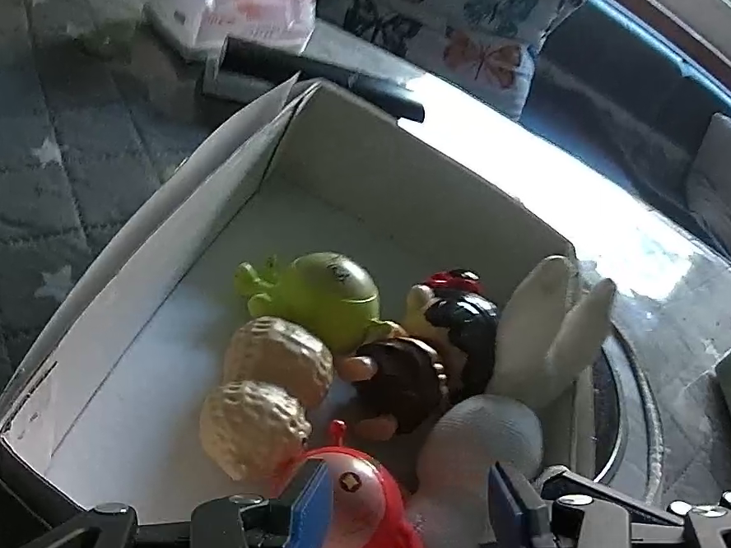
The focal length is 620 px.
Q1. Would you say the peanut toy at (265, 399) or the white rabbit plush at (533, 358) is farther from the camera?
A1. white rabbit plush

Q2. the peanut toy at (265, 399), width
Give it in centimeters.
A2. 3.4

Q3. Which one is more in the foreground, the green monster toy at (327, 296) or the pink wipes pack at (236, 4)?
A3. green monster toy

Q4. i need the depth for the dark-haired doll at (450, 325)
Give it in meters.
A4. 0.278

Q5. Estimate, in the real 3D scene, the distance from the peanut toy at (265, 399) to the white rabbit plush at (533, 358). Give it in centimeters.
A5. 12.5

